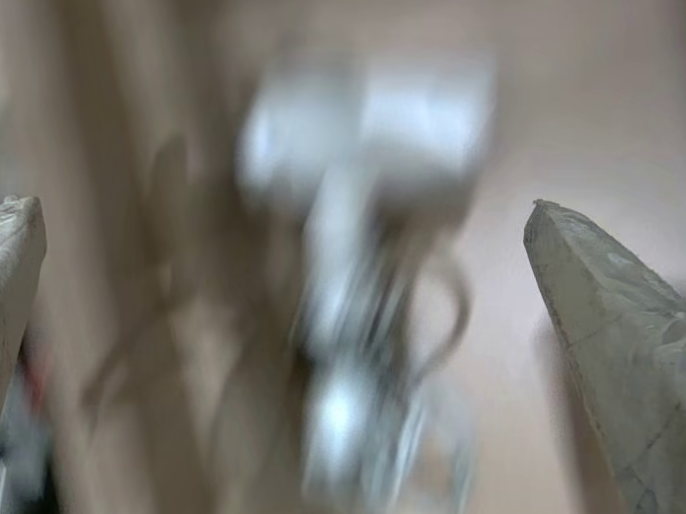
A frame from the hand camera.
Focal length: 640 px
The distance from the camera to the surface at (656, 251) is 37.9 cm.
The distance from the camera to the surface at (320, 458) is 35.7 cm.
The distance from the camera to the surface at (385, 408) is 36.7 cm.
